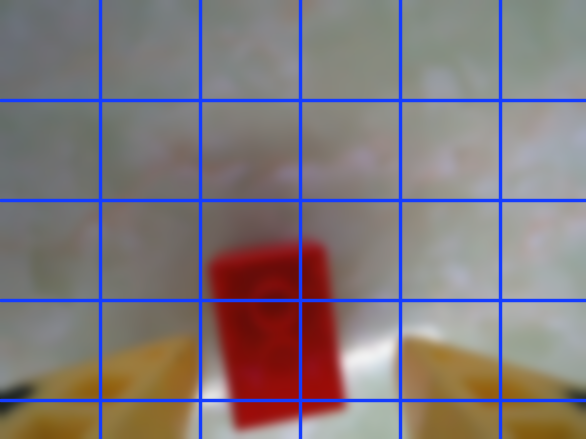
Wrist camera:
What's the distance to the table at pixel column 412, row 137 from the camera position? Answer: approx. 124 millimeters
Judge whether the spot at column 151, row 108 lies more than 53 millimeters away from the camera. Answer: yes
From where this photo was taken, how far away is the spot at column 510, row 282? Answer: approx. 131 millimeters
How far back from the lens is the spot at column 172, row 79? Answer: approx. 114 millimeters
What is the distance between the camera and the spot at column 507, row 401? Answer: approx. 70 millimeters
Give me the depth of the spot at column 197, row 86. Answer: approx. 115 millimeters
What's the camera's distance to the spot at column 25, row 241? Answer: approx. 112 millimeters
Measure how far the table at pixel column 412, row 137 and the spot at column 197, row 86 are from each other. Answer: approx. 74 millimeters
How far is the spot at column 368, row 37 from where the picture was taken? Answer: approx. 120 millimeters
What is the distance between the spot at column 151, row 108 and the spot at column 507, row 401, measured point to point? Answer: approx. 121 millimeters
